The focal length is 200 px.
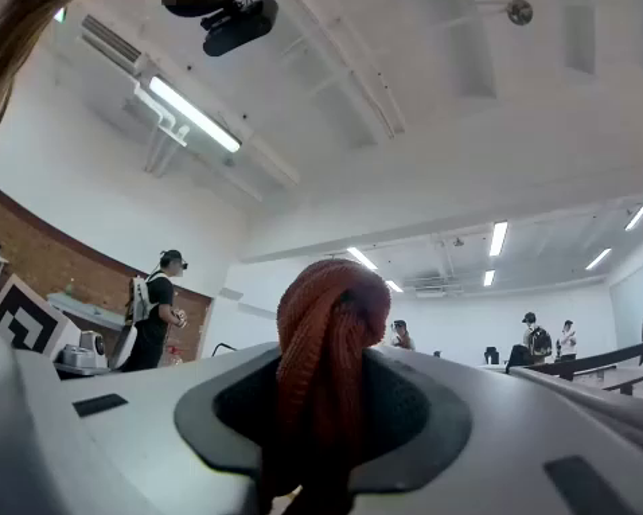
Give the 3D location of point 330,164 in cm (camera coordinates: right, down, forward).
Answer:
(12.5, -133.3, 275.5)

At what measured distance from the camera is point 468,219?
1441mm

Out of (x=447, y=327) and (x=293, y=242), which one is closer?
(x=293, y=242)

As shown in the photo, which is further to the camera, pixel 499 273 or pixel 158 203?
pixel 499 273

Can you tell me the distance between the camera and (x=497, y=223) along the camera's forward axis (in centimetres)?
229.8

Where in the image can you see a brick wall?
(36, 266)

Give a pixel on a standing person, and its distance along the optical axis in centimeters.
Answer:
(159, 307), 145.2 centimeters

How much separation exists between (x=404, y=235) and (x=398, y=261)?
3705 mm

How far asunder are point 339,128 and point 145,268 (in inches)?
133.77

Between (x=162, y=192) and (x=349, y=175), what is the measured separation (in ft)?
9.781

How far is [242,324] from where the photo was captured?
12.266 ft

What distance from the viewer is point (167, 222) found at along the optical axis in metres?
2.822

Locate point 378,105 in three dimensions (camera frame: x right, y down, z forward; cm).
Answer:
(62.3, -164.3, 183.5)

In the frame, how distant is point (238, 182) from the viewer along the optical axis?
10.997ft

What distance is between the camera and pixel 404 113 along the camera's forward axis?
1.924 metres

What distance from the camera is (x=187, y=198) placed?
310.8 cm

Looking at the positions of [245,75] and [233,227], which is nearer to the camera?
[245,75]

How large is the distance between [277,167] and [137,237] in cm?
238.6

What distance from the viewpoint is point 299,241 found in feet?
8.458
